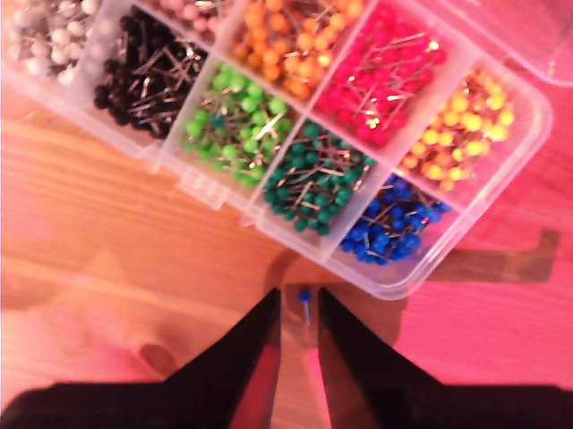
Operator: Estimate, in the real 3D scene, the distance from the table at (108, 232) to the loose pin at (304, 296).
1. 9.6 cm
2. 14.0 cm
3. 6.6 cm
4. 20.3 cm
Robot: 3
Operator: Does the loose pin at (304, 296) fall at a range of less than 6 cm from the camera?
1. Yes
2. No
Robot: 2
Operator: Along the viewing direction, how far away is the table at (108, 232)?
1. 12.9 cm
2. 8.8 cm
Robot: 1
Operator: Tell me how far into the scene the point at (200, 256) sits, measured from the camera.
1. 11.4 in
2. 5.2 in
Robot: 2
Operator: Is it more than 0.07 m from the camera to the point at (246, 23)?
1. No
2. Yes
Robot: 2
